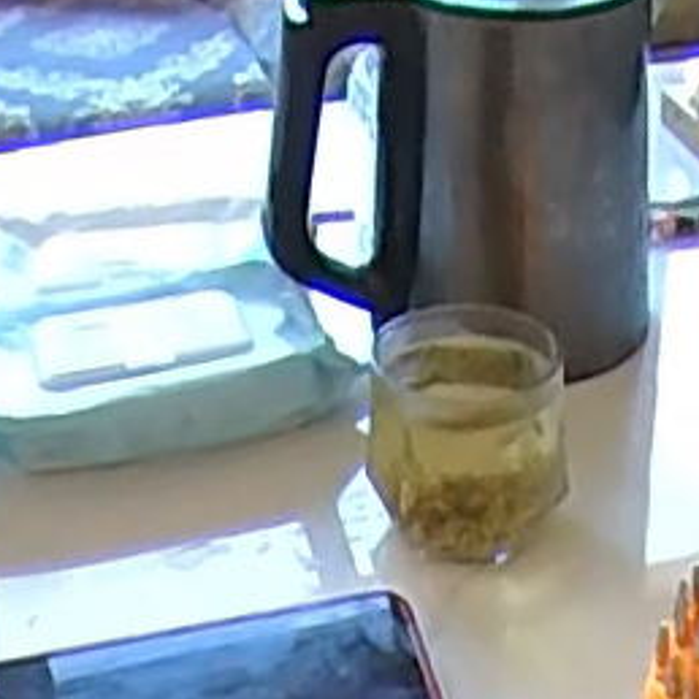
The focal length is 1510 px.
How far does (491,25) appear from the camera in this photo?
672 mm

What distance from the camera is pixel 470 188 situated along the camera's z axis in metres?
0.702

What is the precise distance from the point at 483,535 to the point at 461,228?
170 millimetres

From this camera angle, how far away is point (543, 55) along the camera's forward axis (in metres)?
0.679

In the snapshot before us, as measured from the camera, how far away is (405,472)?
0.600 m

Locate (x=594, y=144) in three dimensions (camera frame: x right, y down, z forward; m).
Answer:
(0.112, -0.094, 0.685)

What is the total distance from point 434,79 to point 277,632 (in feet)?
0.842

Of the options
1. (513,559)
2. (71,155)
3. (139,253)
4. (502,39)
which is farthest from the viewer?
(71,155)

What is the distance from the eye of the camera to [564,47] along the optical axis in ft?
2.228

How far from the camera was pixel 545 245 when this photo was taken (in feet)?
2.270

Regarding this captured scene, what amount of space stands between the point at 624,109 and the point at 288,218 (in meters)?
0.163

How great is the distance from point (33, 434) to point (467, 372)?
0.186 m

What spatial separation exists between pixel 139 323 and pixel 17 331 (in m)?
0.060

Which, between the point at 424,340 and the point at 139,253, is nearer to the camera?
the point at 424,340

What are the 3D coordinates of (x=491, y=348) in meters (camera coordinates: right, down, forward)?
(0.059, -0.001, 0.627)

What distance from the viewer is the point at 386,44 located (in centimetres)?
66.8

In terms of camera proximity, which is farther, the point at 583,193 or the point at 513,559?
the point at 583,193

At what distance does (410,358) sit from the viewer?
622 millimetres

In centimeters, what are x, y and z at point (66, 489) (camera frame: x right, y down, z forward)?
(-12.4, 6.2, 67.7)

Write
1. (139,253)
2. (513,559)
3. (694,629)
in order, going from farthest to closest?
(139,253)
(513,559)
(694,629)

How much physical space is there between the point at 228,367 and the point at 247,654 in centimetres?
16.8

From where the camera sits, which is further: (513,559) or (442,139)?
(442,139)

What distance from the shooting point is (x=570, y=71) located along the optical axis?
679mm
